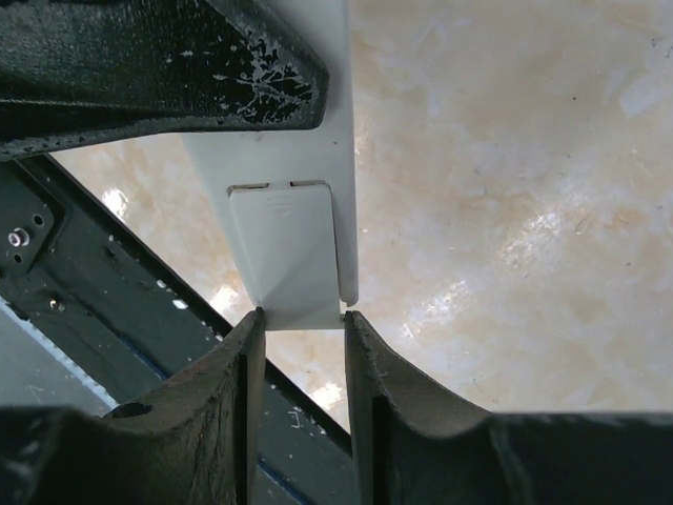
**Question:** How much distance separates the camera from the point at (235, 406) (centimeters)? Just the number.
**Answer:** 8

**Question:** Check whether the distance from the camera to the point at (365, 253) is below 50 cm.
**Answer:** yes

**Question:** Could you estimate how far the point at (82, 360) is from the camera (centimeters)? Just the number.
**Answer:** 33

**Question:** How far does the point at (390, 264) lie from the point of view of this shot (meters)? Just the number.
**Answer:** 0.26

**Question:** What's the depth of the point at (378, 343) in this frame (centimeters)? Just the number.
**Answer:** 11

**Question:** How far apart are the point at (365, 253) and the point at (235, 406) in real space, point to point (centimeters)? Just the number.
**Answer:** 18

